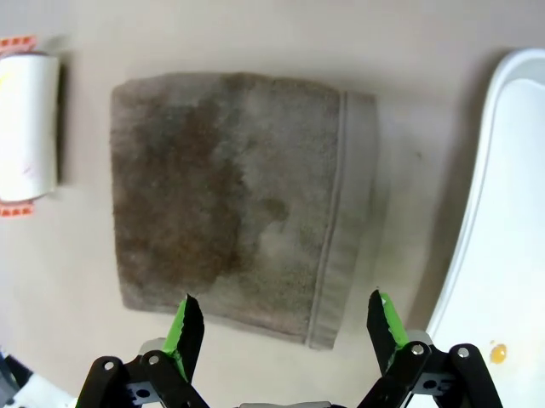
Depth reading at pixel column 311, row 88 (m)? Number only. 0.154
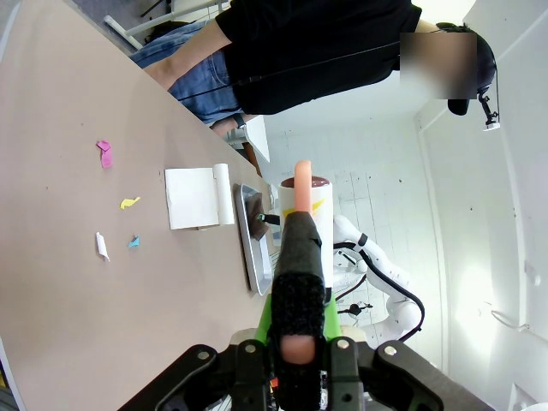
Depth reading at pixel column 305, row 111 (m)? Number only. 4.078
